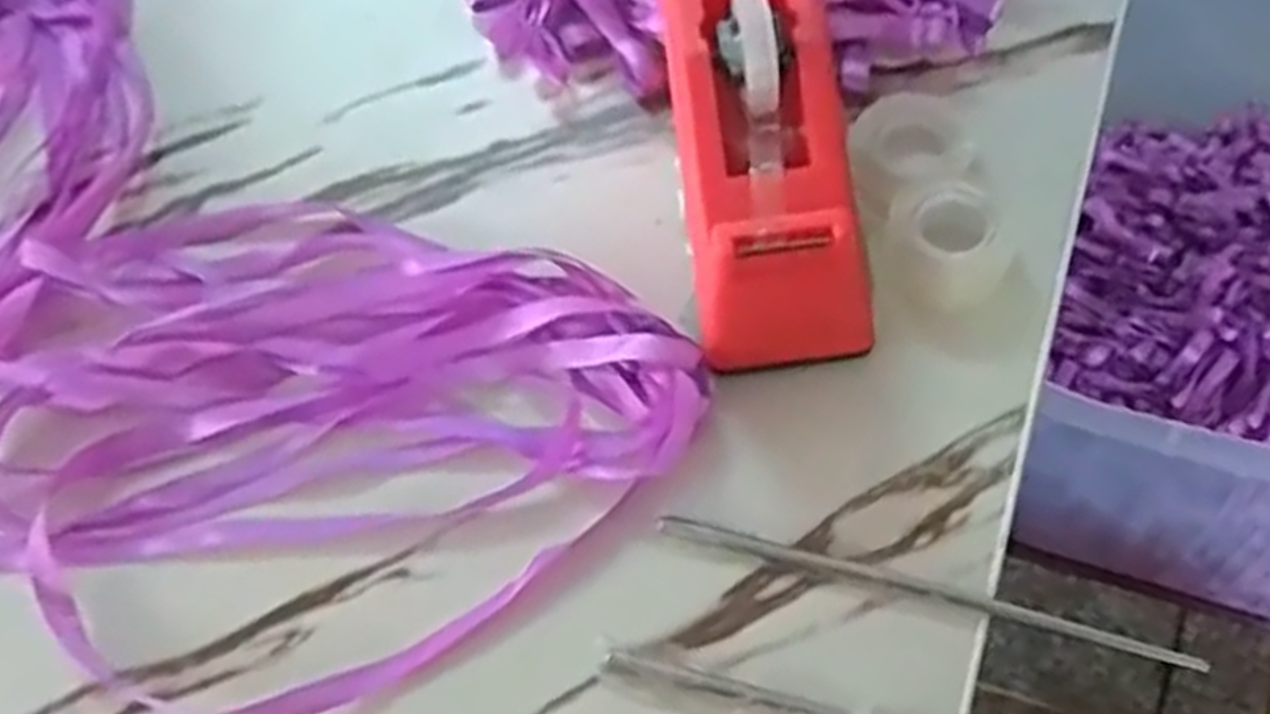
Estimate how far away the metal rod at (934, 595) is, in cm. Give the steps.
Endpoints: (658, 523), (1207, 668)
Real size ~ 18.9 cm
Apparent size = sqrt((1207 - 658)**2 + (668 - 523)**2) = 568 px
Focal length ~ 1130 px
Depth = focal length * real size / apparent size = 1130 * 18.9 / 568 = 37.6 cm
